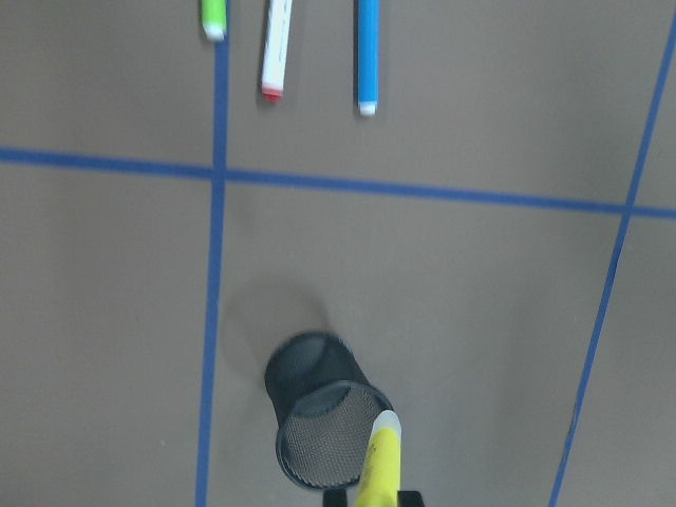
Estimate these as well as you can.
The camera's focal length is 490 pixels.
From the lens, the surface at (574,82) is about 43 centimeters away.
For the surface at (276,470) versus the surface at (645,426), closer to the camera is the surface at (276,470).
The distance from the camera to the surface at (432,58) is 40 centimeters.
The direct distance between the surface at (645,426) and the surface at (276,470) works out to 43 centimeters.
